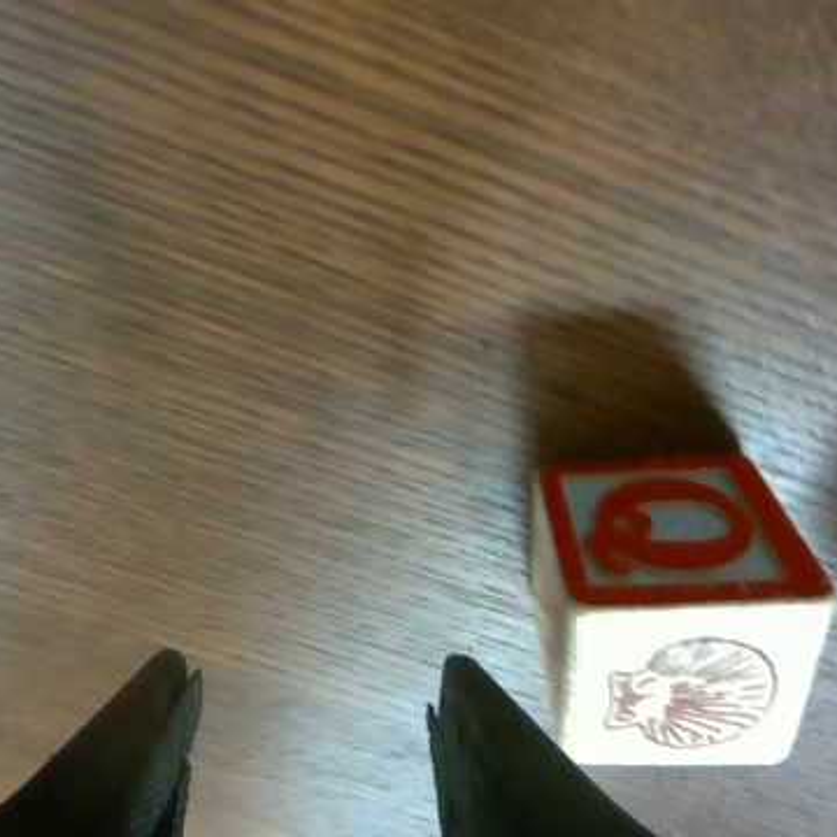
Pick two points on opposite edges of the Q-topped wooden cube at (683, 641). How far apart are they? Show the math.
Real size: about 4.2 cm
Opposite edges: (683, 456), (683, 766)
Apparent size = 766 - 456 = 310 px
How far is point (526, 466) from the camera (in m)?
0.114
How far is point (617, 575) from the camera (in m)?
0.093
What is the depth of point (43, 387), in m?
0.116
